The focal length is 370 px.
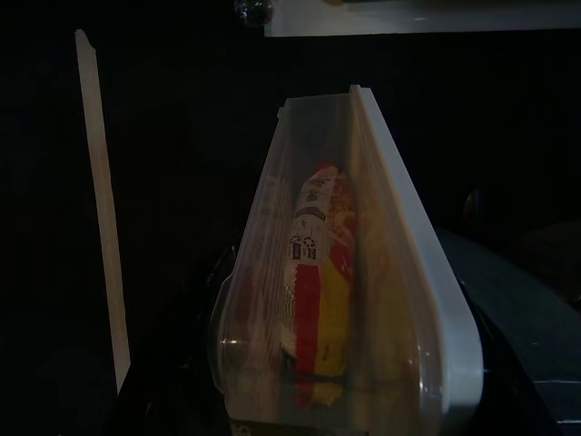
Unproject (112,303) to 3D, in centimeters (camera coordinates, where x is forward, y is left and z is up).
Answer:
(64.0, 31.5, -15.1)

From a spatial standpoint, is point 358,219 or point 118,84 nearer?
point 358,219

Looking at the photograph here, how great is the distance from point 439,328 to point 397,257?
0.03 m

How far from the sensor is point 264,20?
58.9cm

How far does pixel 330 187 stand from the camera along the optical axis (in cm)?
15.3

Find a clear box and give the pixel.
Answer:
(403, 272)

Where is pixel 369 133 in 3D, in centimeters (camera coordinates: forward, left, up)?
(15.2, -3.1, 3.5)

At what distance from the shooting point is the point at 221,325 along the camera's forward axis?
0.246 ft

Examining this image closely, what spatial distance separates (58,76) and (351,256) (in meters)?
0.66

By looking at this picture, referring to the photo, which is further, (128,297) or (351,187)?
(128,297)

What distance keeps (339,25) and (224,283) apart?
62.0 centimetres

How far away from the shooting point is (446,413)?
0.06 meters

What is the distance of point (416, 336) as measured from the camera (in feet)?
0.23

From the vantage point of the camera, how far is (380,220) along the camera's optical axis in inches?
4.37

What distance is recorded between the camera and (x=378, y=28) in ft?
2.00

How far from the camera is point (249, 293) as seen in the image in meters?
0.09

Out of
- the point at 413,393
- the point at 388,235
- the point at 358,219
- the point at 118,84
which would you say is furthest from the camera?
the point at 118,84

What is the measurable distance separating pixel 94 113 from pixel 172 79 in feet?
0.46
